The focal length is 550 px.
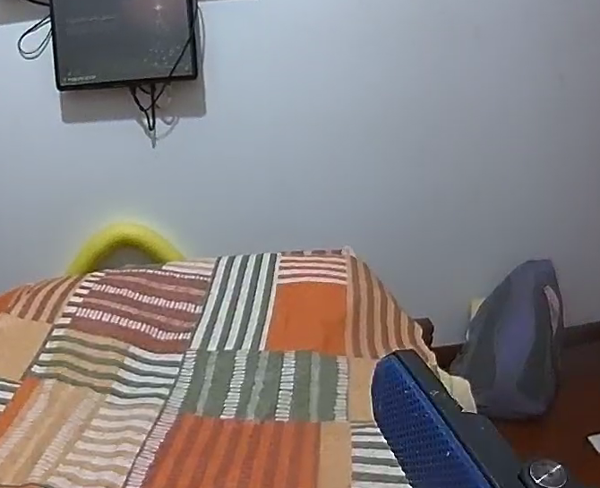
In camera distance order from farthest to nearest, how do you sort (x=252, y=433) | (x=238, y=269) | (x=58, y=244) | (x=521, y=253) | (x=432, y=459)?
(x=521, y=253)
(x=58, y=244)
(x=238, y=269)
(x=252, y=433)
(x=432, y=459)

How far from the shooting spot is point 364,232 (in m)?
1.672

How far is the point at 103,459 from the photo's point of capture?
1.749 ft

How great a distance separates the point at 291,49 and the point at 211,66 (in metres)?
0.231

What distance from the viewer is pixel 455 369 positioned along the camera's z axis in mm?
1687

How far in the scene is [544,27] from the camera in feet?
5.133

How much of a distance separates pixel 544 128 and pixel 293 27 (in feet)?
2.873

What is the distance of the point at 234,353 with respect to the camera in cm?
74.0

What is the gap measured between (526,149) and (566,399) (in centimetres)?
79.1

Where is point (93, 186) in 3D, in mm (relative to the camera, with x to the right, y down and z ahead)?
(-597, -166, 1526)

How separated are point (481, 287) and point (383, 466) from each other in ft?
4.409

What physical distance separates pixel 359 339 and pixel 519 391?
93.4 cm

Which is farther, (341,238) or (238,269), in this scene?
(341,238)

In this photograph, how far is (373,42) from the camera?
1.511 m

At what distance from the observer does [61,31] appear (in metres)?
1.309

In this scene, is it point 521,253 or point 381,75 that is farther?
point 521,253

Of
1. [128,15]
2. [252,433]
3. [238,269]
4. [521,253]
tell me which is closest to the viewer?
[252,433]

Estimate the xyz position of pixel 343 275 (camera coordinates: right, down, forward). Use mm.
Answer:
(74, 52, 935)

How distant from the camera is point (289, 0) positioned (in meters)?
1.446

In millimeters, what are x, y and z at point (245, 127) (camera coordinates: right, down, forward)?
(-148, -326, 1534)

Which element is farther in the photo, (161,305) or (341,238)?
(341,238)

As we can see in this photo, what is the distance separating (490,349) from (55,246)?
134.7cm

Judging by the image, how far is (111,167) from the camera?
4.979 feet
